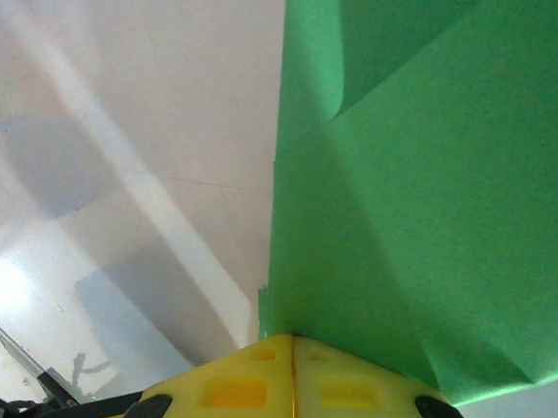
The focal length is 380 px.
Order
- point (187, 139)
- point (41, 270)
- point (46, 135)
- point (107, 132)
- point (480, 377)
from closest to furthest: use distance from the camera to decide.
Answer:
1. point (480, 377)
2. point (187, 139)
3. point (107, 132)
4. point (46, 135)
5. point (41, 270)

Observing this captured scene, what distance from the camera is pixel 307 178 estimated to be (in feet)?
0.22

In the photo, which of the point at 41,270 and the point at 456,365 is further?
the point at 41,270

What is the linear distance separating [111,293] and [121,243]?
0.04m

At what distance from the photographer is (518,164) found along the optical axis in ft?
0.15

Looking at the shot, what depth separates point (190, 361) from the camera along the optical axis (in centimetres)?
14.3

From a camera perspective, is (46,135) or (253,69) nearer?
(253,69)

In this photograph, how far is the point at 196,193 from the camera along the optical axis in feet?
0.30

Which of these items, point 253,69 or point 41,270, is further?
point 41,270

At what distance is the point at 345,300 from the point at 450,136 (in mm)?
37

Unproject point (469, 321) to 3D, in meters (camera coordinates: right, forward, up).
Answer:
(0.030, 0.059, -0.018)

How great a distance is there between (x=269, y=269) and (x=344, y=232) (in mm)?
26

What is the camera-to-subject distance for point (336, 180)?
2.45 inches

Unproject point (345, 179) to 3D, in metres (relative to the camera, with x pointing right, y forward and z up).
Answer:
(0.011, 0.061, 0.005)

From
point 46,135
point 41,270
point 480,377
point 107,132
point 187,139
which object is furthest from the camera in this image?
point 41,270

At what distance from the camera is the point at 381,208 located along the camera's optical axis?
0.06 m

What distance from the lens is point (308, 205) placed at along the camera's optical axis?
0.224 ft

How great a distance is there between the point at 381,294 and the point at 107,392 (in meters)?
0.28

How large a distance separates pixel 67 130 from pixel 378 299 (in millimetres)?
107

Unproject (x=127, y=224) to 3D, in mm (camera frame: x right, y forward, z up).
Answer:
(-49, 124, -5)

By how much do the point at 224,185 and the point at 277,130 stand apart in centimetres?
2.2

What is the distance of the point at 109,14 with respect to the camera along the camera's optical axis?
0.271ft

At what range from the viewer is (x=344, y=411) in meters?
0.06
